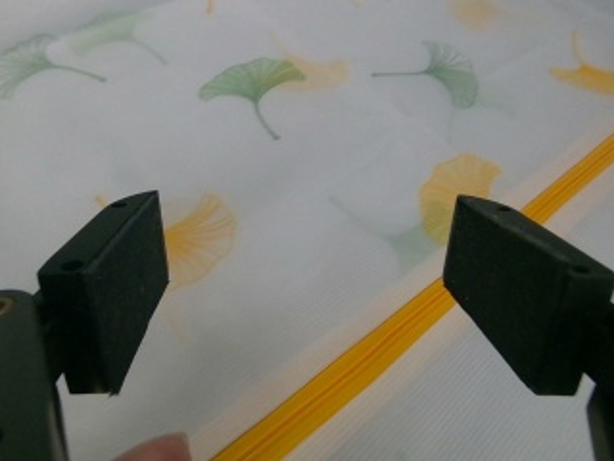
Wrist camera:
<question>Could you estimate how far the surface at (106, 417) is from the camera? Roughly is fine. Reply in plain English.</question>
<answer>About 119 millimetres from the camera.</answer>
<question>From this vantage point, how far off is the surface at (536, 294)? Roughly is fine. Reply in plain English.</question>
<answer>Its depth is about 81 millimetres.</answer>
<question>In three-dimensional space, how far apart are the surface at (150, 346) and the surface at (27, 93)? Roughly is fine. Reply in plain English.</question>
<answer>Straight line: 144 millimetres.</answer>
